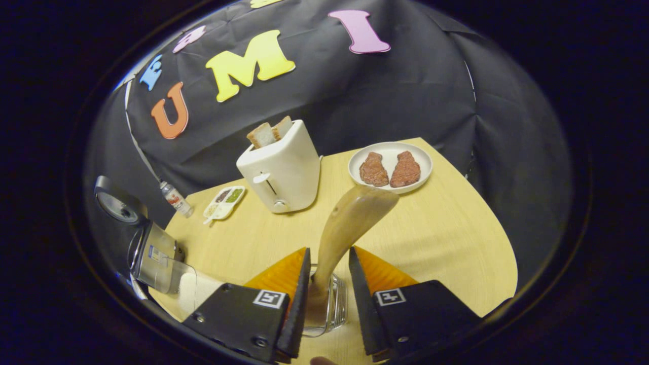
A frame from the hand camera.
What distance is the point at [440, 99] from the camera at? Use cm. Answer: 48.8 centimeters
Which is the far one, the wooden spoon at [350, 223] or the point at [358, 67]? Answer: The point at [358, 67]
At what distance from the camera does the white toaster at [281, 167] appear? Use cm. Answer: 28.7 centimeters
